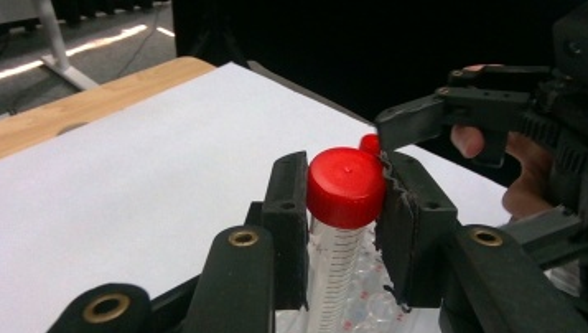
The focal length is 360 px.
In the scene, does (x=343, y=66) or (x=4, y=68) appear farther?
(x=4, y=68)

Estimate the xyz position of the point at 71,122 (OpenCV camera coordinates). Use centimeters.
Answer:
(-27.4, -5.4, 45.2)

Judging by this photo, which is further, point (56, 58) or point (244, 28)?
point (56, 58)

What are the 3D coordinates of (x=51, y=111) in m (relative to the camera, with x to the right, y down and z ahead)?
(-0.305, -0.070, 0.463)

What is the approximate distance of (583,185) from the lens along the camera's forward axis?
14.1cm

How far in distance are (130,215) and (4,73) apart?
1.721 m

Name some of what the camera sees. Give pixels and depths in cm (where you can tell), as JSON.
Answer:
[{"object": "red cap", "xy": [343, 188], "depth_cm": 8.0}, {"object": "clear plastic rack", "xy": [364, 314]}]

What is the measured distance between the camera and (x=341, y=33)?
105.2 centimetres

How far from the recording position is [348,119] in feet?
1.634

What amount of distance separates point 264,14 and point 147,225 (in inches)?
43.75

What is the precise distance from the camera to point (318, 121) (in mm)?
486

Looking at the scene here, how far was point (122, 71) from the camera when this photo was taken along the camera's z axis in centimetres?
172.4

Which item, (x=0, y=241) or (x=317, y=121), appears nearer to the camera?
(x=0, y=241)

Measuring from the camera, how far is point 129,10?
7.486 ft

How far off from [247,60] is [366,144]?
4.338ft

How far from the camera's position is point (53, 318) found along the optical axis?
25.3 cm

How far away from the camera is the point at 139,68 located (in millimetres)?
1773

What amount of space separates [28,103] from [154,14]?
3.667 ft
